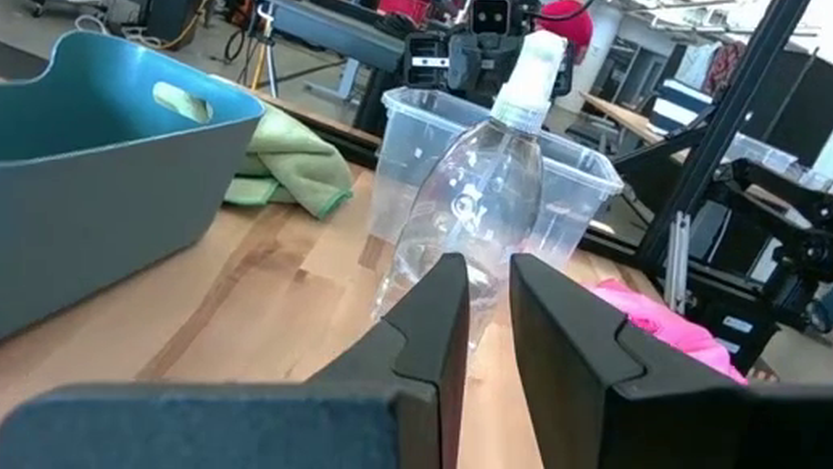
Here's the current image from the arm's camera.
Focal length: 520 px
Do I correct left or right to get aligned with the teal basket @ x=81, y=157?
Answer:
left
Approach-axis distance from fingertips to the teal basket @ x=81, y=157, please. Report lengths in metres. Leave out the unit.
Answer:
0.139
